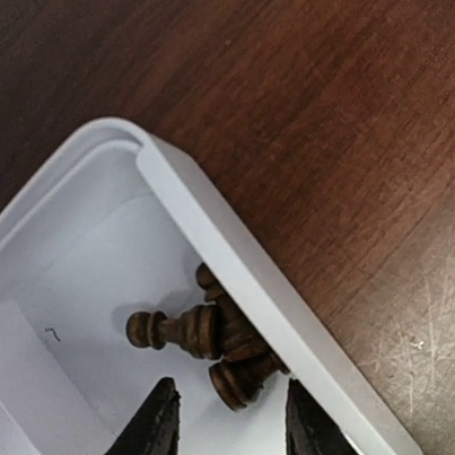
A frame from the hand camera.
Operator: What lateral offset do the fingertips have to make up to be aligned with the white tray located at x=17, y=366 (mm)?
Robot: 69 mm left.
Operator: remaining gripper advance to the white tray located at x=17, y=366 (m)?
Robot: Around 0.007 m to go.
